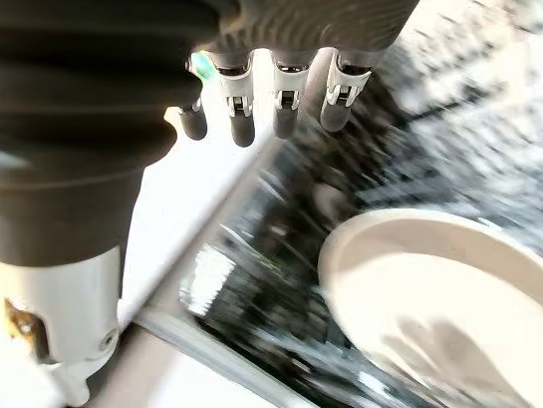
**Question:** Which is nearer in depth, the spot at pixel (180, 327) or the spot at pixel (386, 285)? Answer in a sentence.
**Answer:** In this photo, of the spot at pixel (180, 327) and the spot at pixel (386, 285), the one closer to the camera is the spot at pixel (180, 327).

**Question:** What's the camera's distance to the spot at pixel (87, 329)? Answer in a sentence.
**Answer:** Seen from the camera, the spot at pixel (87, 329) lies at a depth of 2.8 inches.

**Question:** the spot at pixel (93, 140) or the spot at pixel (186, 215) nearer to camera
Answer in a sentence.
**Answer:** Measured from the camera, the closer of the spot at pixel (93, 140) and the spot at pixel (186, 215) is the spot at pixel (93, 140).

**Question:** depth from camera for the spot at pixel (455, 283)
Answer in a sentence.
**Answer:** From where the picture was taken, the spot at pixel (455, 283) is about 9.9 inches away.

